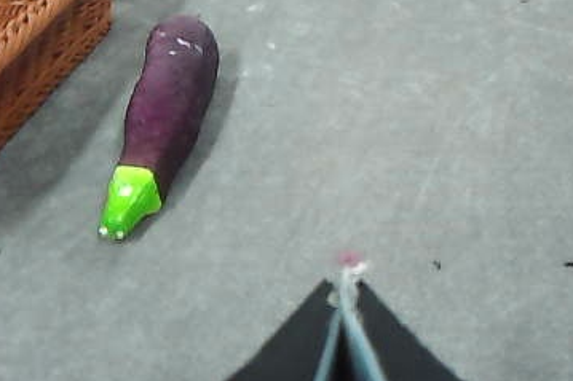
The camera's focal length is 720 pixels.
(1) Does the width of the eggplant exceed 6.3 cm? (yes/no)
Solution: no
